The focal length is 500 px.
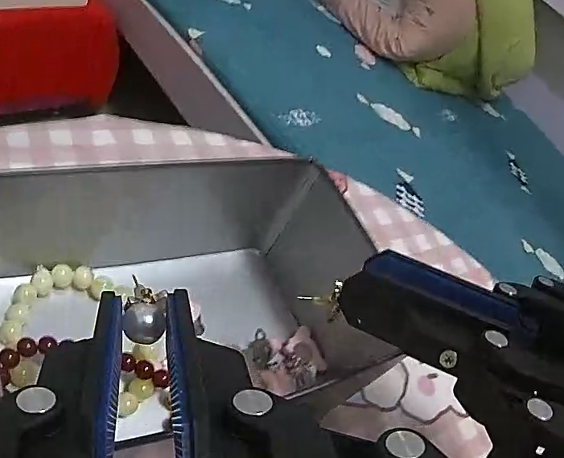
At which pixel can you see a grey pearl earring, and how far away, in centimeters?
(145,325), 12.6 centimeters

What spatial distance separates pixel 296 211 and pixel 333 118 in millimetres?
798

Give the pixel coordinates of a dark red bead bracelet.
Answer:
[25, 349]

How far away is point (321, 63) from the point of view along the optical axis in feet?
3.78

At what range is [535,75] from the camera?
62.13 inches

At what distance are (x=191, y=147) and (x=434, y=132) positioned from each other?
1.00 metres

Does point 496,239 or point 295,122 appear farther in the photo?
point 496,239

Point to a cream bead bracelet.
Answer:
(33, 295)

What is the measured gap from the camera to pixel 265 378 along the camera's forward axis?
0.22 m

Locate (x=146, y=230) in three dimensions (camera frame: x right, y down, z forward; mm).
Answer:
(-57, 1, 205)

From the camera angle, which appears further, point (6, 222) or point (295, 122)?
point (295, 122)

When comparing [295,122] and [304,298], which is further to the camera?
[295,122]

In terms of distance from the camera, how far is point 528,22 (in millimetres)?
1310

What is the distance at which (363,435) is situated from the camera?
8.77 inches

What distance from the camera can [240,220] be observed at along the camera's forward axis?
23.2 cm

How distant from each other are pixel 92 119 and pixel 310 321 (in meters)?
0.17

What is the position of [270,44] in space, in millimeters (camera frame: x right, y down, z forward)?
(-14, -423, 1104)

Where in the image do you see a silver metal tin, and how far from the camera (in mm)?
[64, 222], 175 mm

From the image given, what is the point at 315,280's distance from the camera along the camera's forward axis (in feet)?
0.76

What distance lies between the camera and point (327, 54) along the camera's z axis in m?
1.20

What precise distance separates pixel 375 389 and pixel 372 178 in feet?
2.30
